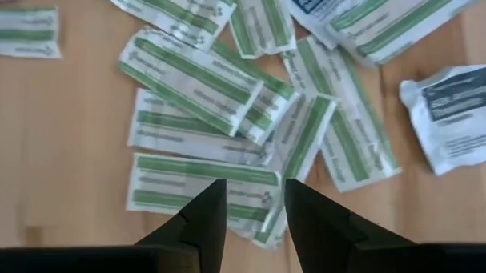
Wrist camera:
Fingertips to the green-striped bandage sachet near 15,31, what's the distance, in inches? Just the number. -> 7.8
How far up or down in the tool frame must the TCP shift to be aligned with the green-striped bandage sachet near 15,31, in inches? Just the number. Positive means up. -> 2.6
